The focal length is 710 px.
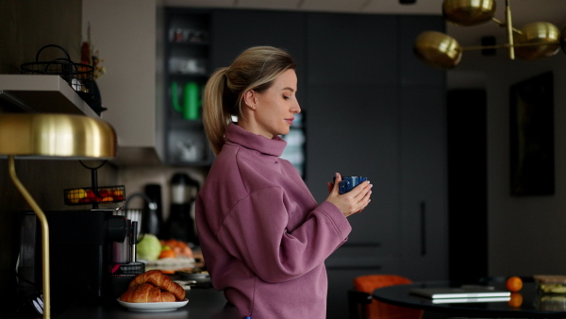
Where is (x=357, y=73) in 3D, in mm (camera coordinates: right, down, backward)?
(501, -583, -4828)

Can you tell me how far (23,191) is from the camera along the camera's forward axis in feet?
3.53

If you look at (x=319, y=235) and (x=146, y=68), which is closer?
(x=319, y=235)

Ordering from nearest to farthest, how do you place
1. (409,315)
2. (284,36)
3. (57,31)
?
1. (57,31)
2. (409,315)
3. (284,36)

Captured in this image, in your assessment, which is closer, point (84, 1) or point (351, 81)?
point (84, 1)

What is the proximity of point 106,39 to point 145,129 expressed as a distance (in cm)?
54

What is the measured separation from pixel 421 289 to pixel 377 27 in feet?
7.40

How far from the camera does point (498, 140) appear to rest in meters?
6.35

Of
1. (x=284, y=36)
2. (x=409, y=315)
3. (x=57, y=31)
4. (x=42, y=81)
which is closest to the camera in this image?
(x=42, y=81)

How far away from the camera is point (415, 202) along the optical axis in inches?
190

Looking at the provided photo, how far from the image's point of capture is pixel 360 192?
1.66m

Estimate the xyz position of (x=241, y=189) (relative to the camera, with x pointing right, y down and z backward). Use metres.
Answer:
(-0.09, 0.07, -1.57)

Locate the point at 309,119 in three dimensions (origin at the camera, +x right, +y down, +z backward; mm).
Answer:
(180, -268, -4777)

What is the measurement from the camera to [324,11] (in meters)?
4.80

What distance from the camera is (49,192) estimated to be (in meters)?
2.18

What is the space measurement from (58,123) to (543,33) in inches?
91.2

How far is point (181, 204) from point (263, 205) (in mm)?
3403

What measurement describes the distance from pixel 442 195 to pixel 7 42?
11.9ft

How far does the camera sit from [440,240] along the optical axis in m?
4.85

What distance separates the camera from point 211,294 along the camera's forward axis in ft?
6.65

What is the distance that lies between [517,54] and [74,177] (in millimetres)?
1852

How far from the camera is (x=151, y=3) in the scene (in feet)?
12.6

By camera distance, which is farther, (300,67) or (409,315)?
(300,67)
